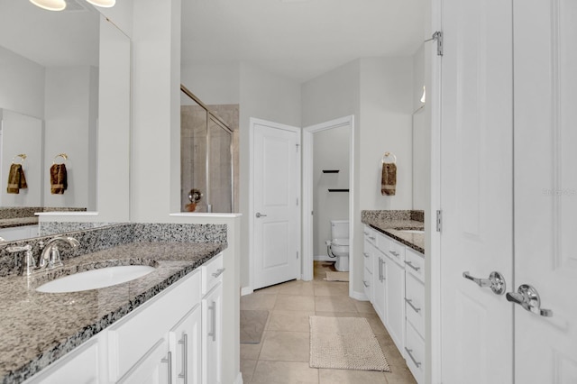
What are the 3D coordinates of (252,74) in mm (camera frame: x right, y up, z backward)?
(-446, 1474, -3529)

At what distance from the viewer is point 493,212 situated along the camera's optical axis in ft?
2.96

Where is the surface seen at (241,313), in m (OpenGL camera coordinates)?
(-0.48, -1.22, -2.84)

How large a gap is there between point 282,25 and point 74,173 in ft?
7.56

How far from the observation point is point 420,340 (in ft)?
5.50

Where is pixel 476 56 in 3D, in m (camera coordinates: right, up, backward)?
(0.66, 0.48, -0.99)

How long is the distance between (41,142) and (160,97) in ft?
2.21

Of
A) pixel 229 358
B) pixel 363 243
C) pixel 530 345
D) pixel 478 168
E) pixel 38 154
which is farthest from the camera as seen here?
pixel 363 243

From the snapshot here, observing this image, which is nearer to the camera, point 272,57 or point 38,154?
point 38,154

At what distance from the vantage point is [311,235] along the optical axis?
13.1 feet

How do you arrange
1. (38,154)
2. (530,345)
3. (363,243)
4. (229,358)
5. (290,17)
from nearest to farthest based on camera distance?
(530,345) → (38,154) → (229,358) → (290,17) → (363,243)

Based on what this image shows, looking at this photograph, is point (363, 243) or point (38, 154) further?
point (363, 243)

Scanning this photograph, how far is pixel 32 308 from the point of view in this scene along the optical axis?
70 centimetres

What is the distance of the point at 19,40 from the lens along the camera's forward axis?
1.06 metres

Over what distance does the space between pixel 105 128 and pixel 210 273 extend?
96 centimetres

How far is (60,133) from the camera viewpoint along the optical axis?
4.09ft

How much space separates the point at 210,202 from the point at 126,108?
1.72m

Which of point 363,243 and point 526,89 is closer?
point 526,89

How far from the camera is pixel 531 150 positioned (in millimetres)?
754

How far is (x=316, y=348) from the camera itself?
7.22 ft

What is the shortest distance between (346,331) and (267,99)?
111 inches

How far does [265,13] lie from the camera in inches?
101

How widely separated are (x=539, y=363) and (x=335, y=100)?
130 inches
